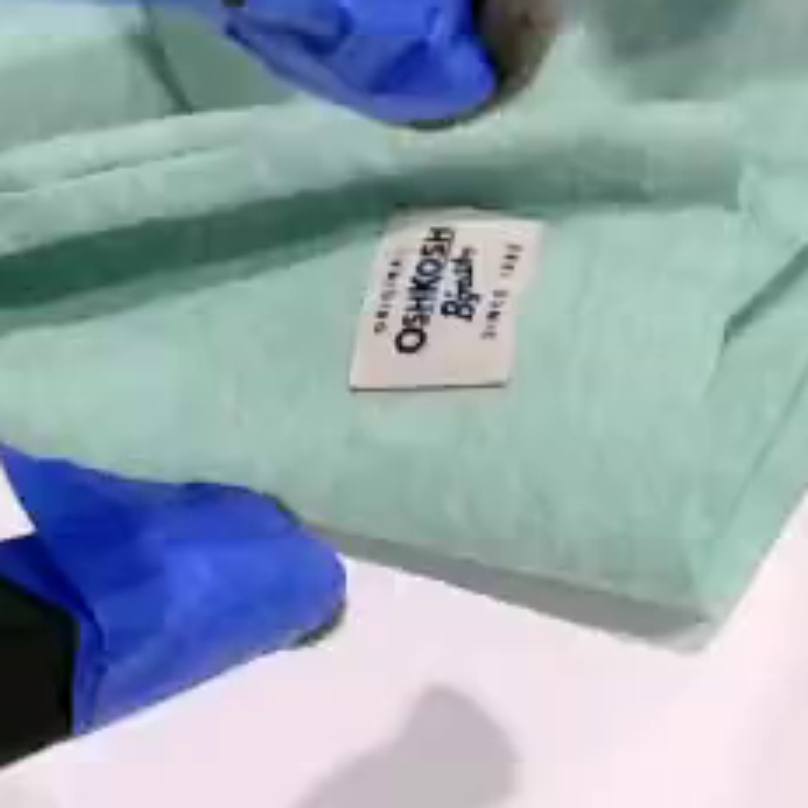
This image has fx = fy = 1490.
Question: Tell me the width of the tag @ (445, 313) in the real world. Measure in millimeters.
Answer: It's about 18 millimeters across.

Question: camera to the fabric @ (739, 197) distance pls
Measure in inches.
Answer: 6.5 inches or so.

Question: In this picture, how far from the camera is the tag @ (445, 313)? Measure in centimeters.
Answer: Around 16.7 centimeters.

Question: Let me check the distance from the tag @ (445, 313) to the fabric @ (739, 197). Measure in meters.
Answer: About 0.035 meters, straight-line.

